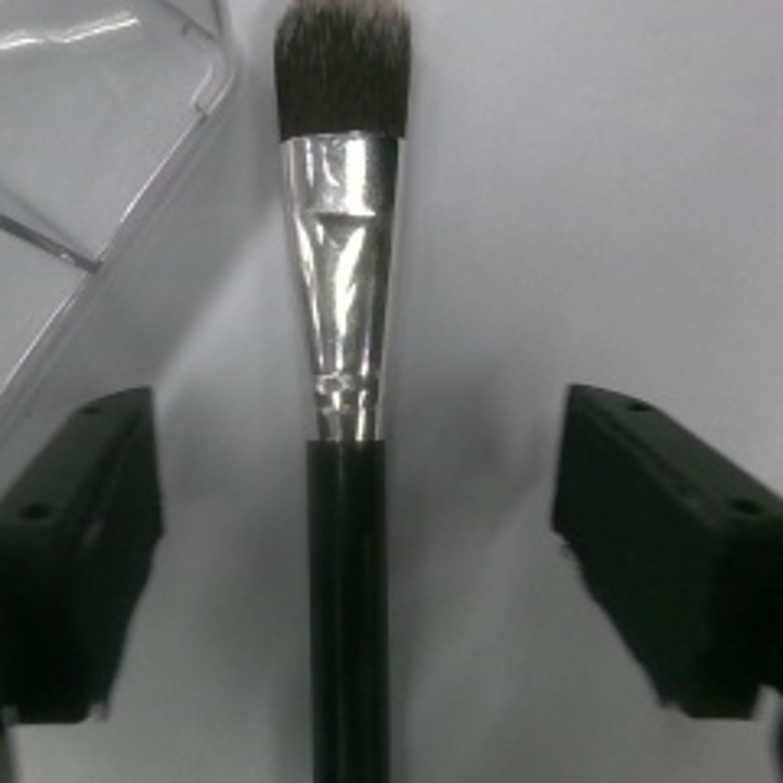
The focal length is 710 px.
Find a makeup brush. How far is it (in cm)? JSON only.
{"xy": [340, 37], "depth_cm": 10.2}
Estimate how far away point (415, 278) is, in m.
0.112
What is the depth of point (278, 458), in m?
0.113
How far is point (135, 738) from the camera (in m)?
0.114
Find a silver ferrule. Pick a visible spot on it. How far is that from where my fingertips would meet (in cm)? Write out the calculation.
Where the fingertips would meet: at (351, 438), depth: about 11.4 cm
Silver ferrule: at (344, 164), depth: about 10.6 cm
Forward = object depth - fingertip depth = 10.6 - 11.4 = -0.8 cm
Right of the fingertips: about -0.2 cm
Down from the fingertips: about -4.1 cm
Distance = sqrt(forward^2 + right^2 + down^2) = sqrt((-0.8)^2 + (-0.2)^2 + (-4.1)^2) = 4.2 cm
